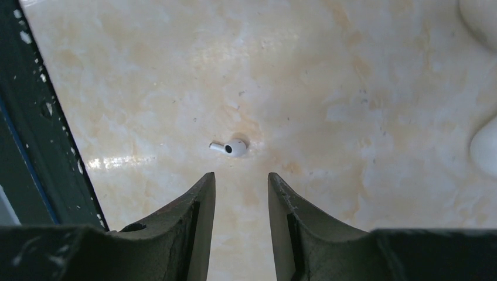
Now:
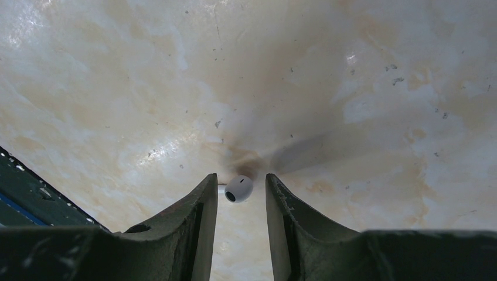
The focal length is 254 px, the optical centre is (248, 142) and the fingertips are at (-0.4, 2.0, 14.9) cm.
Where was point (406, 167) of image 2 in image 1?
[354, 166]
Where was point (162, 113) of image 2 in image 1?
[204, 71]
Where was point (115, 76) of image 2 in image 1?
[185, 33]
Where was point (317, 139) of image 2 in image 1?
[304, 126]
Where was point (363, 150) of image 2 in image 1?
[330, 144]
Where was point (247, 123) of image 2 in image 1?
[262, 99]
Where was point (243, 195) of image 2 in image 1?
[239, 151]
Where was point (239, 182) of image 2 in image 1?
[237, 142]
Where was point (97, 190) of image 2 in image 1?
[104, 121]
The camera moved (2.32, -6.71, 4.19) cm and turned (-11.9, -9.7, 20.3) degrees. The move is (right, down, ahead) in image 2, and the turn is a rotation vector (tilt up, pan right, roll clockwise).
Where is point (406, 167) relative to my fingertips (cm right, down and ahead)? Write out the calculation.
In image 1: (354, 166)
Lens distortion: small
With the camera's turn undone = (354, 166) rotated by (11.9, 9.7, -20.3) degrees = (403, 63)
Disparity in y = 63 - 167 = -104 px
Pixels from centre = 63 - 142 = -79 px
Depth = (focal length · move down - pixels from centre · move ahead) / disparity = (254 · (-6.71) - (-79) · 4.19) / (-104) = (-1704.34 - (-331.01)) / (-104) = -1373.33 / (-104) = 13.2 cm
Right of the camera = (x - centre x) · depth / focal length = (406 - 248) · 13.2 / 254 = 8.2 cm
Down from the camera = (y - centre y) · depth / focal length = (167 - 142) · 13.2 / 254 = 1.3 cm
Offset = (right, down, depth) - fingertips = (8.2, 1.3, 13.2) - (-0.4, 2.0, 14.9) = (8.6, -0.7, -1.7) cm
Between the fingers? no
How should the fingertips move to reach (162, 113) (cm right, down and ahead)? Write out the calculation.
In image 1: (204, 71)
Lens distortion: small
With the camera's turn undone = (204, 71) rotated by (11.9, 9.7, -20.3) degrees = (212, 27)
Disparity in y = 27 - 113 = -86 px
Pixels from centre = 27 - 142 = -115 px
Depth = (focal length · move down - pixels from centre · move ahead) / disparity = (254 · (-6.71) - (-115) · 4.19) / (-86) = (-1704.34 - (-481.85)) / (-86) = -1222.49 / (-86) = 14.2 cm
Right of the camera = (x - centre x) · depth / focal length = (162 - 248) · 14.2 / 254 = -4.8 cm
Down from the camera = (y - centre y) · depth / focal length = (113 - 142) · 14.2 / 254 = -1.6 cm
Offset = (right, down, depth) - fingertips = (-4.8, -1.6, 14.2) - (-0.4, 2.0, 14.9) = (-4.4, -3.6, -0.7) cm
Between the fingers? no
